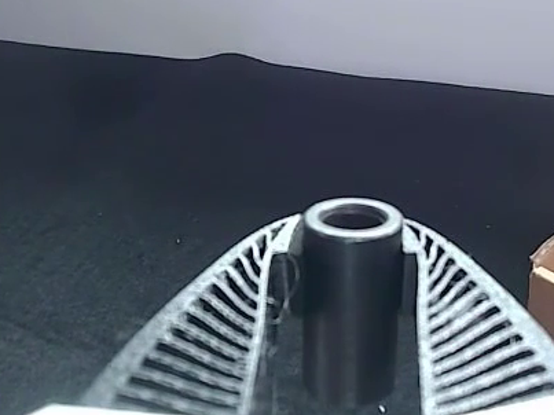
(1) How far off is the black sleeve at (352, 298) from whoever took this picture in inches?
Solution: 4.7
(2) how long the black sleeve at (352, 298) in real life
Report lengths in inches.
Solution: 1.7
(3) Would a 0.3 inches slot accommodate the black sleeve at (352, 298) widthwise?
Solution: nope
